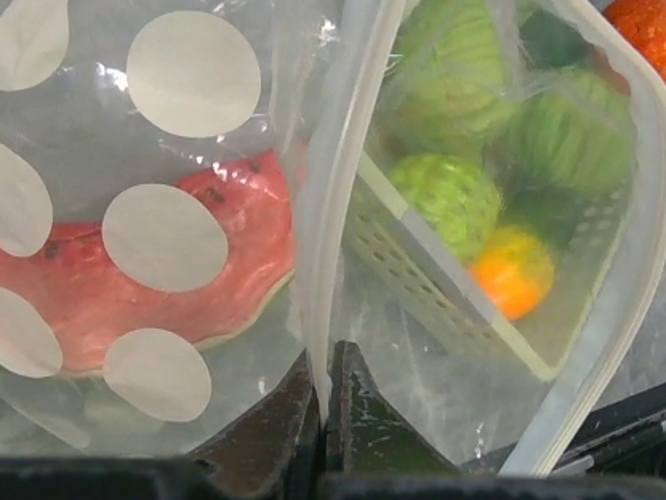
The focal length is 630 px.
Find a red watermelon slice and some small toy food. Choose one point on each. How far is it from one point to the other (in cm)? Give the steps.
Red watermelon slice: at (72, 282), depth ≈ 24.7 cm
Small toy food: at (447, 189), depth ≈ 34.6 cm
Difference in the image plane ≈ 16.9 cm
Depth difference = 34.6 - 24.7 = 9.9 cm
Distance = √(difference in the image plane² + depth difference²) = √(16.9² + 9.9²) = 19.6 cm
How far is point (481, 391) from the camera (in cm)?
44.6
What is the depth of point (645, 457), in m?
0.550
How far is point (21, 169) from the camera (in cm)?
25.5
